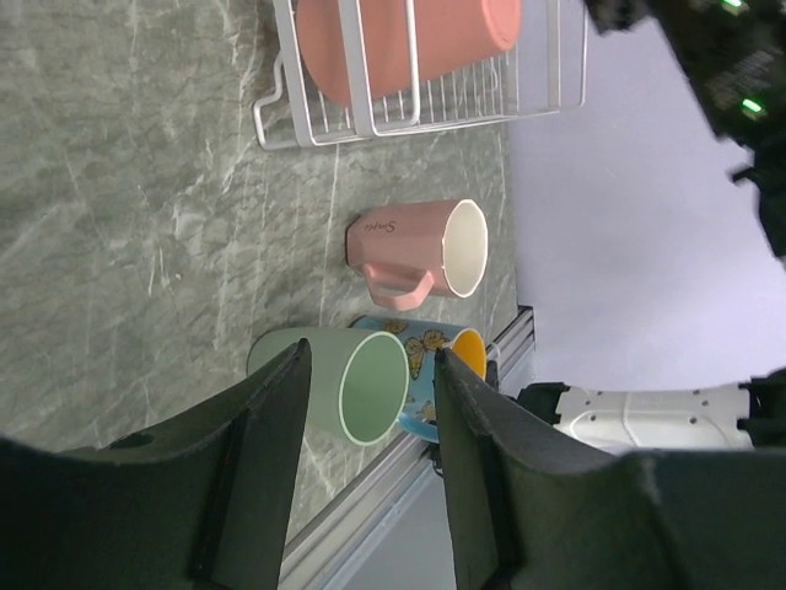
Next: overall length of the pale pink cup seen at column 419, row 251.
12.6 centimetres
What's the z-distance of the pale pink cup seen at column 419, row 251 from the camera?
38.4 centimetres
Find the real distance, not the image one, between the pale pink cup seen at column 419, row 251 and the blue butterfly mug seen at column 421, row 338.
7.5 centimetres
